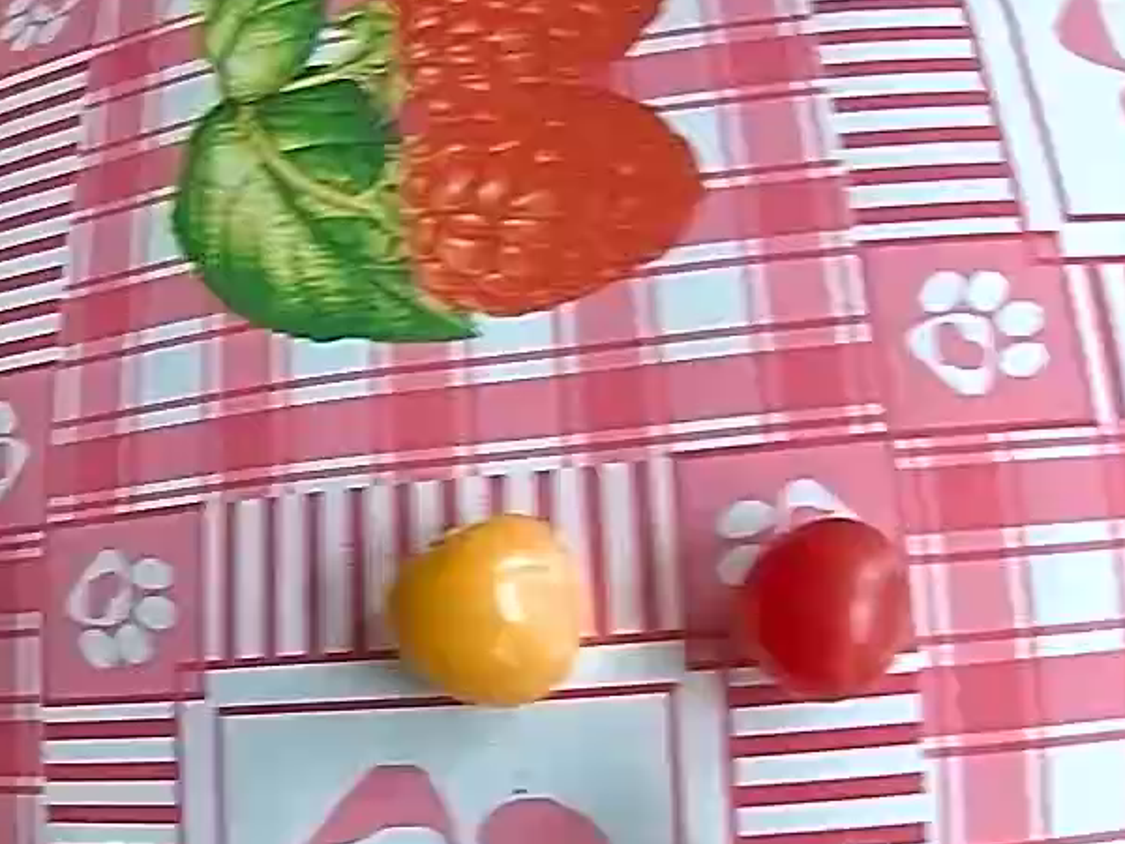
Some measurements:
(1) Measured side to side, is the yellow-orange tomato at pixel (494, 608) larger than 5.7 centimetres?
Solution: no
(2) Let's figure out how wide the red cherry tomato at pixel (825, 617) is. I need it in cm. Digits only.
Solution: 2
